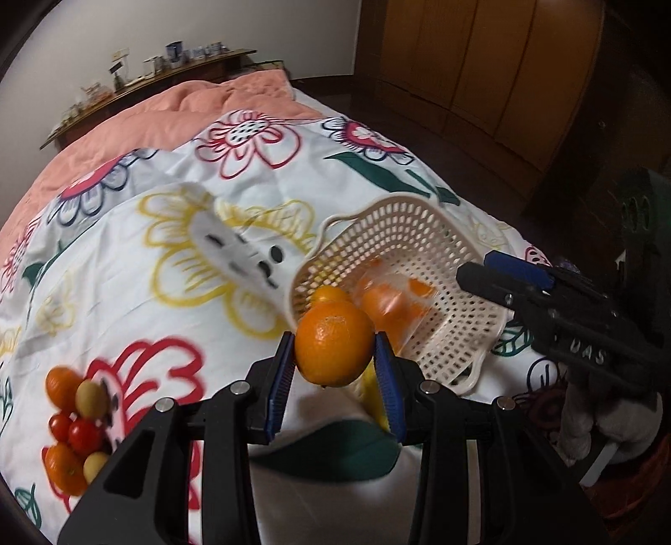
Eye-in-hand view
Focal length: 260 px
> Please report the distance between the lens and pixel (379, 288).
Somewhere near 0.242 metres.
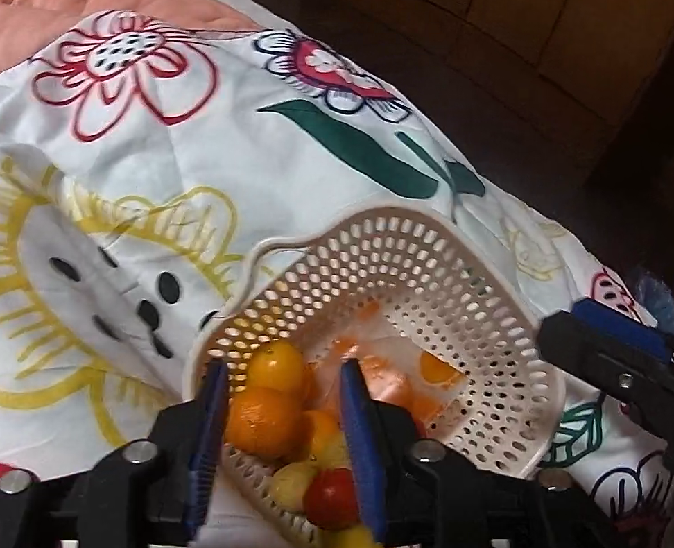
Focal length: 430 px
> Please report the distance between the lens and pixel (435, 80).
Somewhere near 1.773 metres.
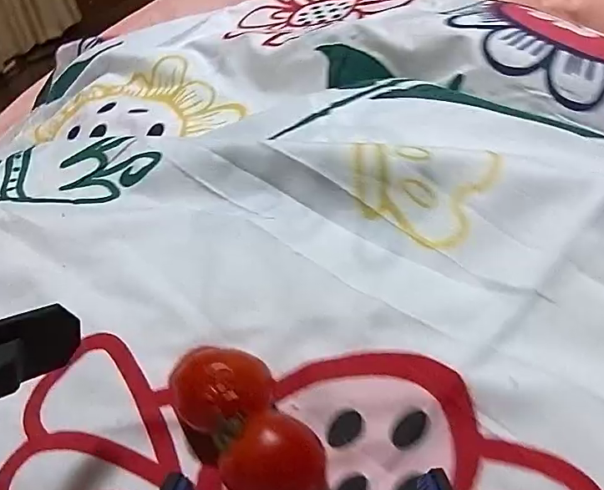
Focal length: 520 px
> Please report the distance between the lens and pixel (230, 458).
Somewhere near 0.126 metres.
